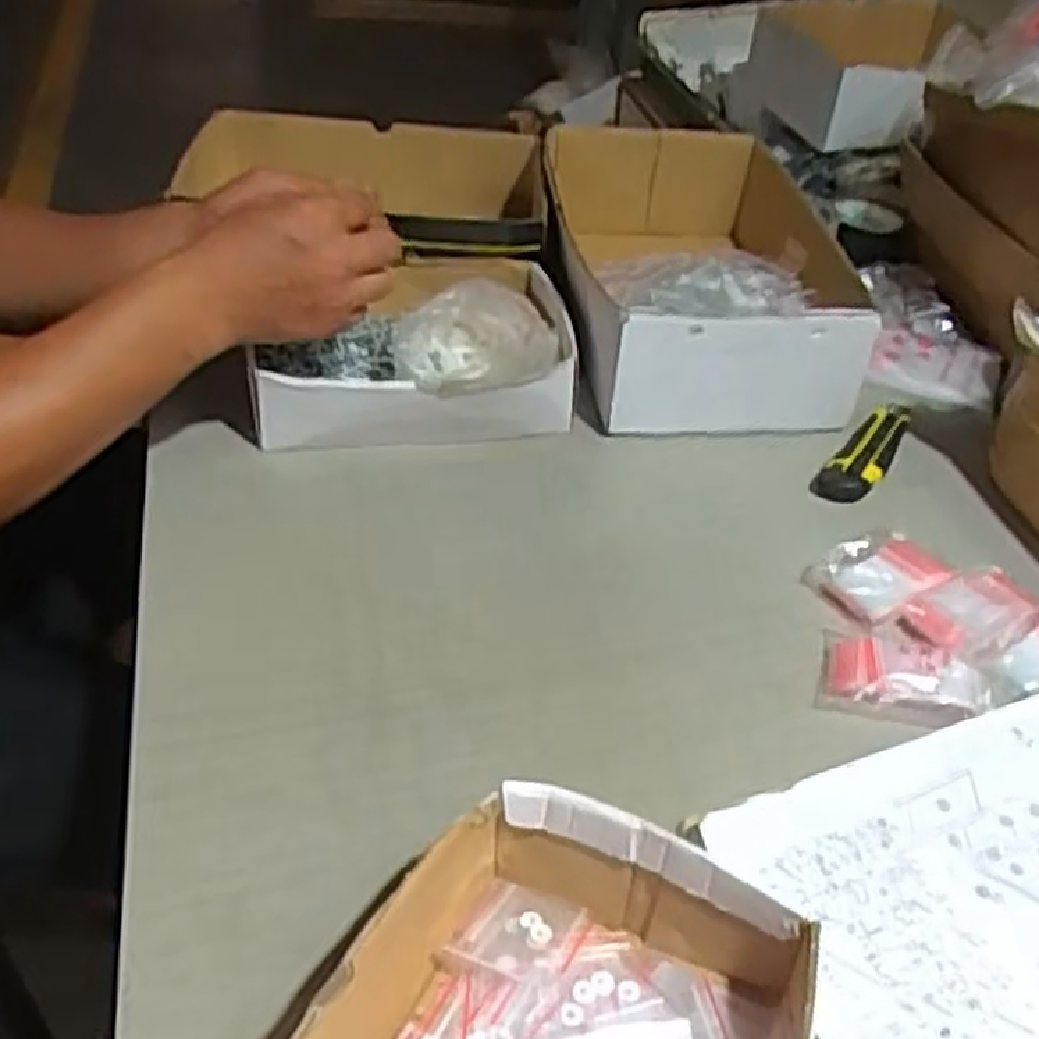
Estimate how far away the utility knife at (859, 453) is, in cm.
84.6
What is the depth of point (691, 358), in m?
0.855
